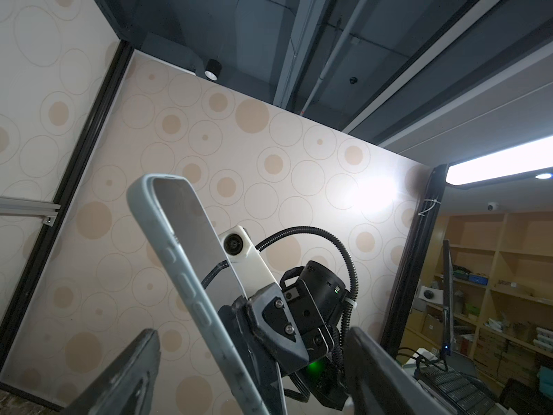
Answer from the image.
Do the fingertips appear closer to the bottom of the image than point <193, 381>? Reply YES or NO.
NO.
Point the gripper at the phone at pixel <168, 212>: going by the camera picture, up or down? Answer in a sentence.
As shown by the wrist cam, the gripper reaches the phone at pixel <168, 212> in aim by moving up.
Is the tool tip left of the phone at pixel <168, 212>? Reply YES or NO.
NO
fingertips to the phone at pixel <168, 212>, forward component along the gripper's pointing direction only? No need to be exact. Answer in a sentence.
The gripper's remaining advance to be level with the phone at pixel <168, 212> is 29 mm.
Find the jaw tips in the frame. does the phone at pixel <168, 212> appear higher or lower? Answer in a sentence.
In the frame, the phone at pixel <168, 212> appears higher than the jaw tips.
